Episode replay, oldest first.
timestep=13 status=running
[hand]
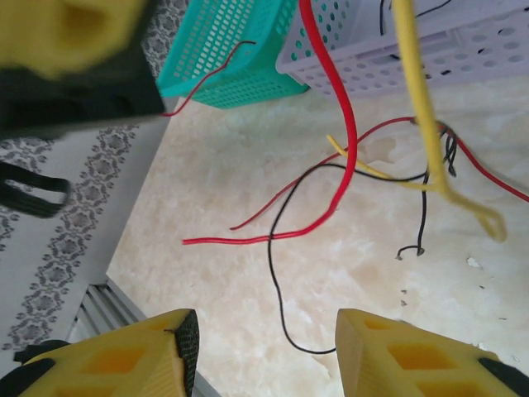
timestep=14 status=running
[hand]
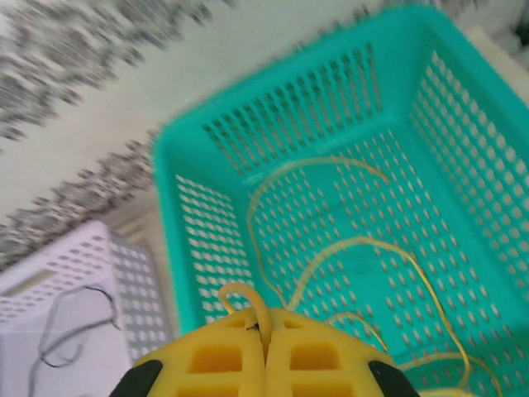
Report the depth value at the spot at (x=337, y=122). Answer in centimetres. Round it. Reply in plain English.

34 centimeters or so.

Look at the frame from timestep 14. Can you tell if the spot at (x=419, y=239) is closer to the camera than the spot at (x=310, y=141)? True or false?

True

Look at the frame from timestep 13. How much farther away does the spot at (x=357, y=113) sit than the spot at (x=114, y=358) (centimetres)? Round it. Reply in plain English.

Depth difference is 26 centimeters.

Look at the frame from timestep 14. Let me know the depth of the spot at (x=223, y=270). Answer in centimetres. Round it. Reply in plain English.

About 28 centimeters from the camera.

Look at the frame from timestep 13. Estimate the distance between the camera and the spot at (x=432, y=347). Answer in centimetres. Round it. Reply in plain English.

Depth: 7 centimeters.

